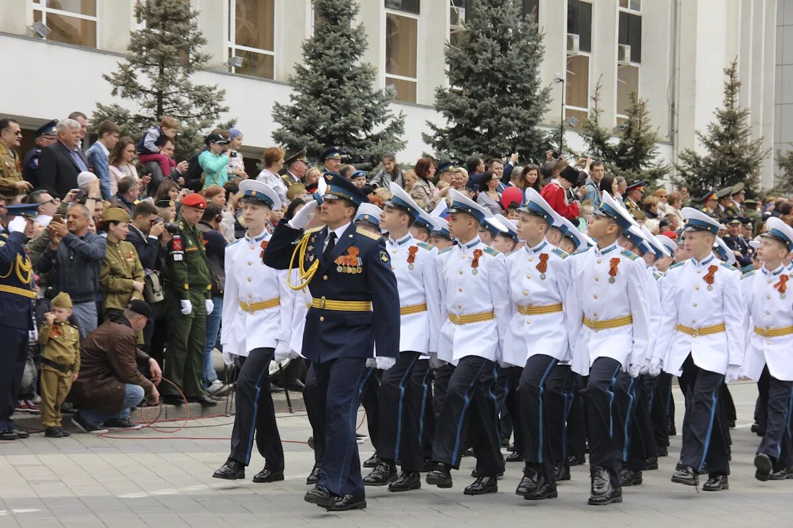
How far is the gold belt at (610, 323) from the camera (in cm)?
918.0
